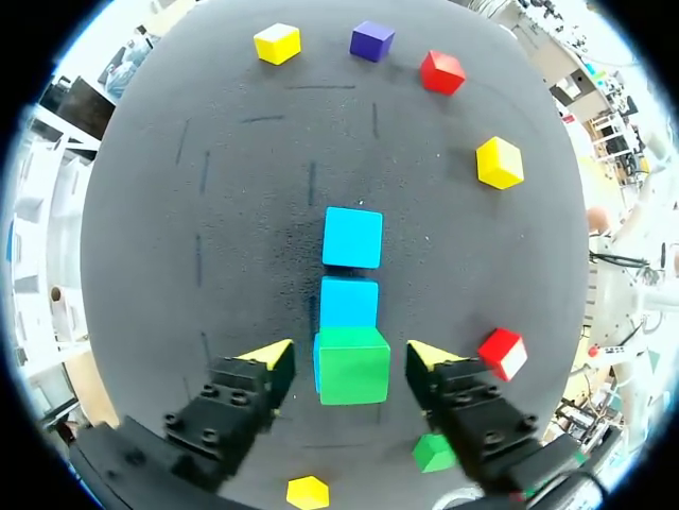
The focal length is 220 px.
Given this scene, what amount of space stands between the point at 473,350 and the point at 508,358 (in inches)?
1.33

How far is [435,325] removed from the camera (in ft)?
0.498

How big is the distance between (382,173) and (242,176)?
0.100 metres

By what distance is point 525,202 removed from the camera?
6.45 inches

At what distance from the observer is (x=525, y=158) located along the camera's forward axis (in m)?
0.166

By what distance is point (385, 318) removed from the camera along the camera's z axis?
0.485ft

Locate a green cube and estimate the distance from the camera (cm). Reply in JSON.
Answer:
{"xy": [353, 366], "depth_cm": 8.6}

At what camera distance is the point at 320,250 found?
0.144m

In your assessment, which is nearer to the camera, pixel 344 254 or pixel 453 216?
pixel 344 254

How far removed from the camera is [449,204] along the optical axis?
0.154 m

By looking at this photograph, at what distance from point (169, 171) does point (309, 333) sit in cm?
17.5

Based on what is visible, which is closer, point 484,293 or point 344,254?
point 344,254

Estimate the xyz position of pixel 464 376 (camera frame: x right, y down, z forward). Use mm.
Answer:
(40, 41, 63)

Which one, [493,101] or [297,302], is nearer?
[297,302]

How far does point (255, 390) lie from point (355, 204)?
123mm

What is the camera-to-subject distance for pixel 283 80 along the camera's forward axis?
0.141m

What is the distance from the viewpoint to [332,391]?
0.280 ft

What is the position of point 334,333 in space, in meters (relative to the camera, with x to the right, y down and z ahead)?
(-0.007, 0.036, 0.105)
